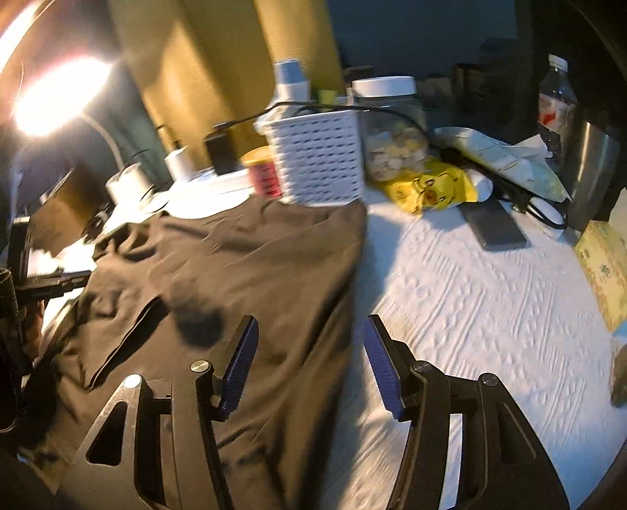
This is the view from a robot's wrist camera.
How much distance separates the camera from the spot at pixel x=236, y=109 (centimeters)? approximately 31.1 centimeters
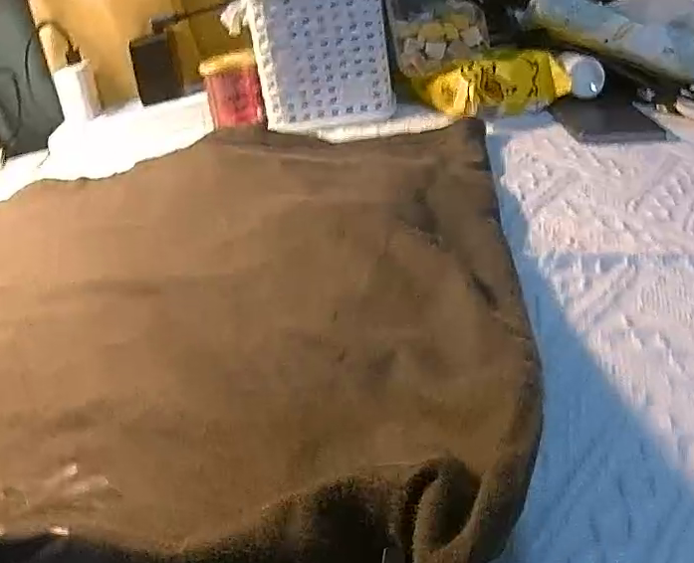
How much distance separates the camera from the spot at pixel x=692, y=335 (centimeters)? approximately 20.6 centimeters
